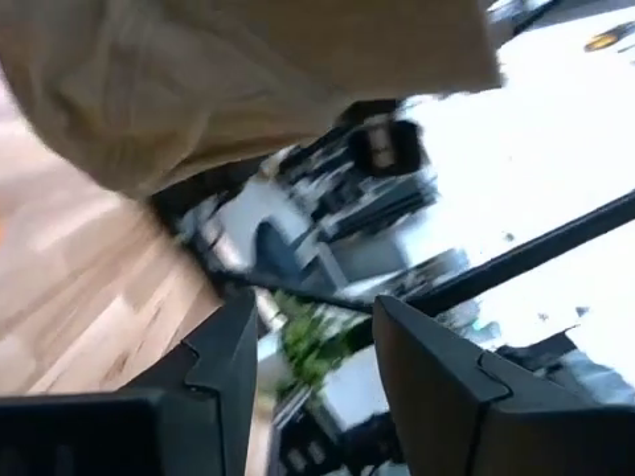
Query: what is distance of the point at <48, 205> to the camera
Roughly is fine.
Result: The depth is 0.5 metres.
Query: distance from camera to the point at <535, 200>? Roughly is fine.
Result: 3.6 metres from the camera.
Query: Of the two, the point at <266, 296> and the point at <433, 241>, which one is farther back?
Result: Looks like the point at <433, 241>.
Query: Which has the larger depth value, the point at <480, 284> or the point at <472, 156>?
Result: The point at <472, 156> is further.
